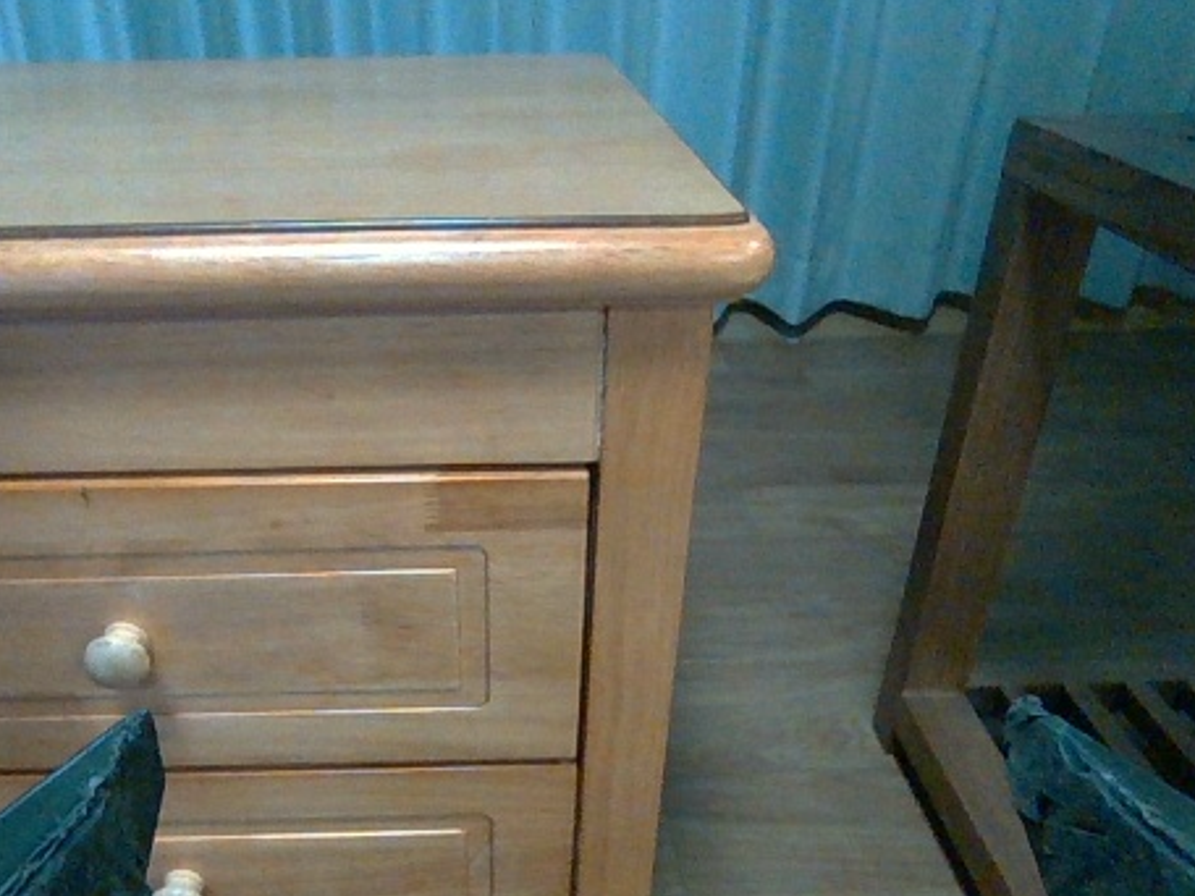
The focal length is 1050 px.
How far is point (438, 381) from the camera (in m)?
0.359
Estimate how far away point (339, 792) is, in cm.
46.5
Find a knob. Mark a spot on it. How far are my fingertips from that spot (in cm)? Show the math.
Where the fingertips would meet: pixel (565, 739), depth ≈ 10.0 cm
Knob: pixel (119, 661), depth ≈ 39.9 cm
Forward = object depth − fingertip depth = 39.9 − 10.0 = 29.9 cm
Right of the fingertips ≈ -14.7 cm
Down from the fingertips ≈ 3.7 cm
Straight-line distance = √(forward² + right² + down²) = √(29.9² + (-14.7)² + 3.7²) = 33.5 cm
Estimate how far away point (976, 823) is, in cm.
67.6
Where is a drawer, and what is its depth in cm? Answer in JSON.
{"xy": [315, 616], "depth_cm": 41.1}
